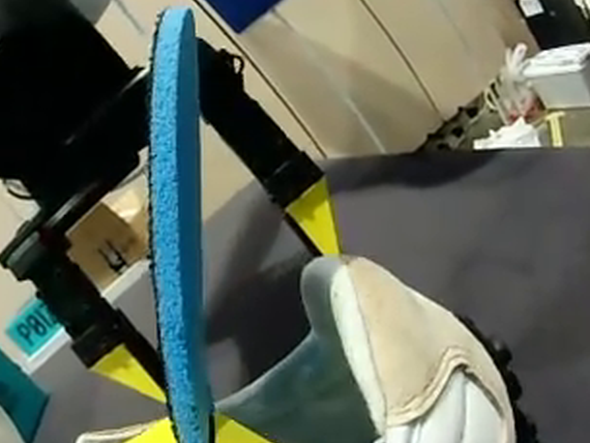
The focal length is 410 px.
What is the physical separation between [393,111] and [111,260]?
1.769 m

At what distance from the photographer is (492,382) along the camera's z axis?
3.65 inches

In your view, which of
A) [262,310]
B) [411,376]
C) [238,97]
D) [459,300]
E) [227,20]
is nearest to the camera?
[411,376]

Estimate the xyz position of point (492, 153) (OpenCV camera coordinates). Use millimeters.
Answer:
(189, -66, 352)

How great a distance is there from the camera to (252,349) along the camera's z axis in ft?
1.107

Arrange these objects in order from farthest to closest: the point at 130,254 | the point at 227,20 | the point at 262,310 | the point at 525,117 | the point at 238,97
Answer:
the point at 525,117 → the point at 227,20 → the point at 130,254 → the point at 262,310 → the point at 238,97

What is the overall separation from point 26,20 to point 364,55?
7.706 feet

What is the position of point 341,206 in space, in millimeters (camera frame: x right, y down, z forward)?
(56, -19, 488)

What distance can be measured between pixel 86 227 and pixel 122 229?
0.451 ft

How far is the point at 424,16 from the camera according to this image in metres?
2.257

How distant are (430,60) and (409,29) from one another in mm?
231

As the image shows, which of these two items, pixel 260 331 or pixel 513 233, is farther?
pixel 260 331

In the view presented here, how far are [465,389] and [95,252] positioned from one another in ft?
4.969

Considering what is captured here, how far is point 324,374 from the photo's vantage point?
131mm

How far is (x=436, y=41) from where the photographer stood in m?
2.317

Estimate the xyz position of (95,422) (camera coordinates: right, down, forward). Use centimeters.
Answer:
(-21.8, 23.0, 38.3)

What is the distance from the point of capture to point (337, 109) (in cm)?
218.8

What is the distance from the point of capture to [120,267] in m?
1.435

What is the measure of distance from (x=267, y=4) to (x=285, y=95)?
0.527 metres

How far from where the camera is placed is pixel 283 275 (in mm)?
429

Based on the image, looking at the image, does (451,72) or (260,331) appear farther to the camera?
(451,72)

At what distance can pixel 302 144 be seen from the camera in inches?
85.64
